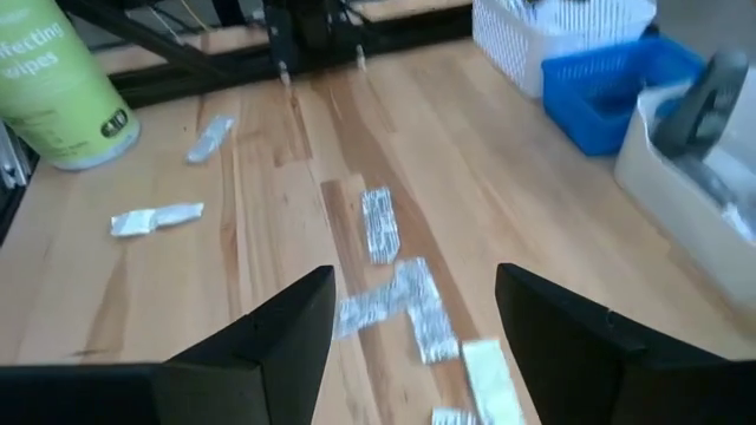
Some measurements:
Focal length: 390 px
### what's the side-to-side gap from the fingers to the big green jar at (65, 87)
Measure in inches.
It comes to 12.9 in left.

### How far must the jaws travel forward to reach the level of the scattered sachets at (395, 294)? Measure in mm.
About 174 mm.

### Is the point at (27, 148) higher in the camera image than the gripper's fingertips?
Yes.

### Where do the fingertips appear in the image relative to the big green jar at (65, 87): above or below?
In the image, the fingertips are below the big green jar at (65, 87).

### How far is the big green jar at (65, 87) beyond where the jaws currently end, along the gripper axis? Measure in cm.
Around 29.9 cm forward.

